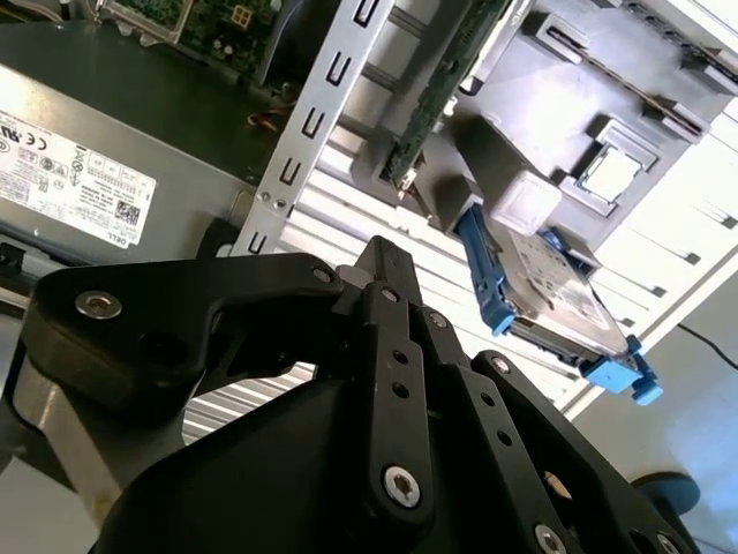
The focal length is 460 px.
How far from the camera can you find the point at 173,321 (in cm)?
7.4

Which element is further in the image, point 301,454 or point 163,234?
point 163,234

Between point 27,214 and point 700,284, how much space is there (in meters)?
0.509

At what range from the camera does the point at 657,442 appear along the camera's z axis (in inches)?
69.50

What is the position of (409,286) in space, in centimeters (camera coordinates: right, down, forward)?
(1.2, 0.3, 13.5)

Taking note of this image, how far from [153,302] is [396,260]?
85 mm

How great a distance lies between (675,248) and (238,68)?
385mm

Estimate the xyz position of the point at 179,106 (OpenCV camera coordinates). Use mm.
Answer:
(-98, -88, 235)

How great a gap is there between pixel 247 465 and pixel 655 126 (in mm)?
377

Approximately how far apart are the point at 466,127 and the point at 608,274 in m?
0.194

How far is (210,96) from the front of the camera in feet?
0.893

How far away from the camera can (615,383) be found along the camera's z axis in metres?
0.264

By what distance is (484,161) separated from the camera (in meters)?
0.281

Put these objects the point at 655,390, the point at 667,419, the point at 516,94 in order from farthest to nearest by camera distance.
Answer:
the point at 667,419, the point at 516,94, the point at 655,390

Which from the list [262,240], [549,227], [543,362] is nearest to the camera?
[262,240]

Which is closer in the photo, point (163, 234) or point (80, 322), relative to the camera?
point (80, 322)

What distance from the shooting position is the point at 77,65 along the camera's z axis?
214 mm

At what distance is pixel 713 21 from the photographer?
0.996 ft

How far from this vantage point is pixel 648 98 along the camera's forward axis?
313mm

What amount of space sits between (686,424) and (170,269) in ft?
6.912

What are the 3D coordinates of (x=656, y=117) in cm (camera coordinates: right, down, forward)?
(20.3, -11.2, 31.7)

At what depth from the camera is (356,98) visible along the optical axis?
334 millimetres

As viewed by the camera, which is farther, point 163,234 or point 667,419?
point 667,419
